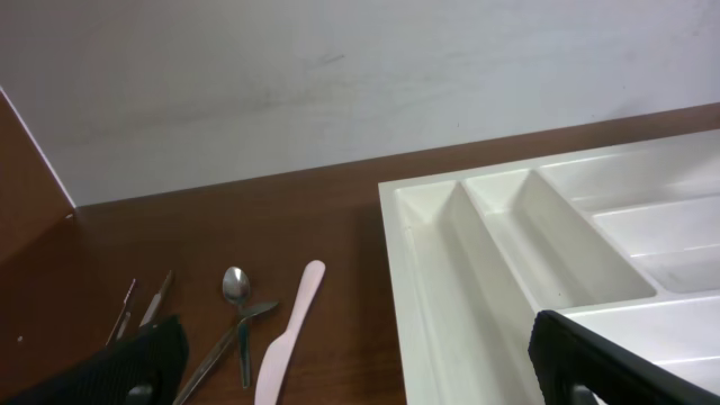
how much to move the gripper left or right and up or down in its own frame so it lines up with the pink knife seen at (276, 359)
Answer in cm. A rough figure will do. 7 to the left; 18 down
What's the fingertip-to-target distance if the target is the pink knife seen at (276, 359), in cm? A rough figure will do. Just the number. 24
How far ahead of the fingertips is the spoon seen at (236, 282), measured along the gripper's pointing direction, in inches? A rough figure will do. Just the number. 9
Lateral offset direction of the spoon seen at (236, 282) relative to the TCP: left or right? left
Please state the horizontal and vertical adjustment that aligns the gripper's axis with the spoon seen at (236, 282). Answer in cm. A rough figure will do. 13 to the left; 16 down
